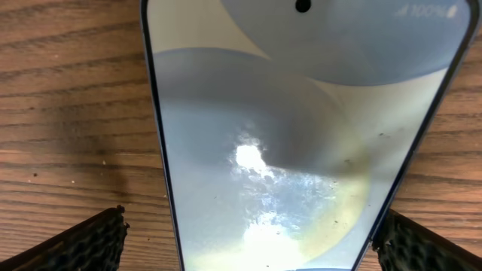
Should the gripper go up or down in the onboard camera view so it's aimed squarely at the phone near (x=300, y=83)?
up
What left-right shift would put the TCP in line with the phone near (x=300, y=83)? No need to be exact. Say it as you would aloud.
right: sixteen millimetres
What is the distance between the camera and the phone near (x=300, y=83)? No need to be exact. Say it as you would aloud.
sixty-five millimetres
